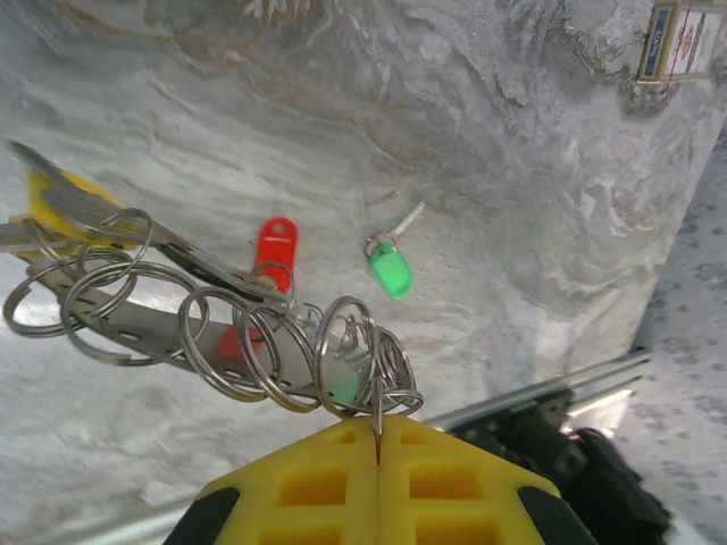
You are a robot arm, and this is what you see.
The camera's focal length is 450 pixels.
Prompt: The arm sets a ruler down so it separates the red tag at (276, 239) from the green-headed key at (392, 271). Which side of the ruler is the red tag at (276, 239) on in the image, left or right?
Response: left

Prompt: A tight bounding box around the red tag at (276, 239) must grow to also include the green-headed key at (392, 271). Which side edge has to be pushed outward, the right or left one?
Response: right

